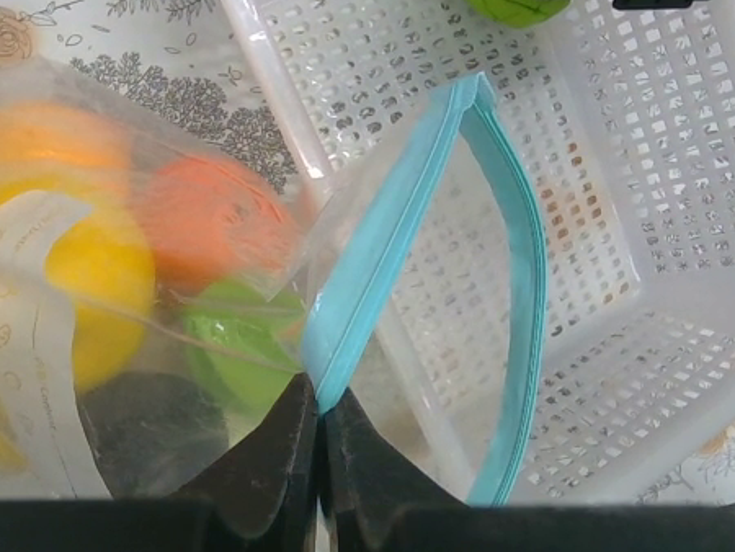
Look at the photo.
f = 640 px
Estimate the camera's range to the spot at pixel 732,332. (Unit: m) Tell me briefly.
0.41 metres or so.
Any idea how far the spot at pixel 368,139 is from the spot at pixel 667,206 in m? Tell me briefly.
About 0.21 metres.
closer to camera: the spot at pixel 667,206 or the spot at pixel 414,476? Answer in a sentence.
Pretty sure it's the spot at pixel 414,476.
Checking: how far is the spot at pixel 414,476 from the spot at pixel 686,74 in m? Tell me briefly.
Looks like 0.38 metres.
Estimate the distance from the camera to the spot at pixel 291,417. (Unit: m) Tell me briefly.
Looks like 0.11 metres.
For this image, determine the depth of the spot at pixel 57,430. (Unit: m) Answer in a sentence.
Its depth is about 0.20 metres.
distance from camera to the spot at pixel 368,139 in m? Tell me briefly.
Maybe 0.38 metres.
Depth reading at the spot at pixel 686,74 in m? Answer in a sentence.
The spot at pixel 686,74 sits about 0.39 metres away.
